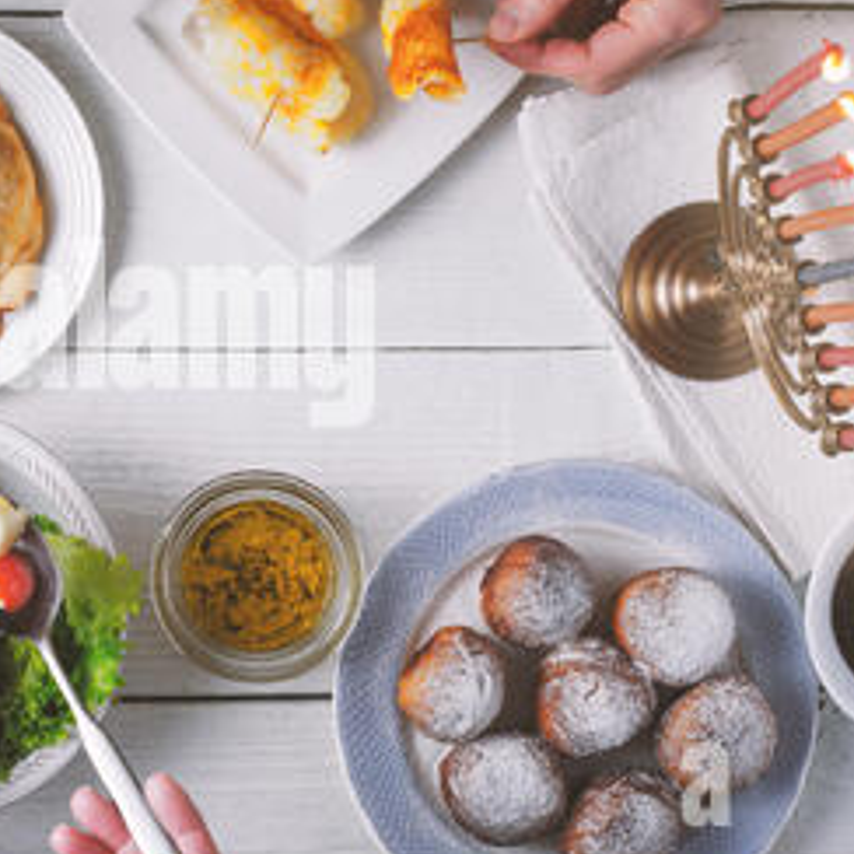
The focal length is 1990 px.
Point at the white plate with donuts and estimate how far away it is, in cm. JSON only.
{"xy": [575, 680], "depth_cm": 84.1}
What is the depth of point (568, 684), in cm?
84.3
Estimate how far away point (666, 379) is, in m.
0.88
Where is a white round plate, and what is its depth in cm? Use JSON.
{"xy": [614, 554], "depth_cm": 88.1}
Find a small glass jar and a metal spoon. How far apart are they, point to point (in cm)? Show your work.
Small glass jar: at (334, 593), depth ≈ 86.9 cm
Metal spoon: at (40, 638), depth ≈ 82.4 cm
Offset in the image plane ≈ 12.6 cm
Depth offset = 86.9 - 82.4 = 4.5 cm
Straight-line distance = √(offset in the image plane² + depth offset²) = √(12.6² + 4.5²) = 13.4 cm
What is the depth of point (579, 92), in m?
0.88
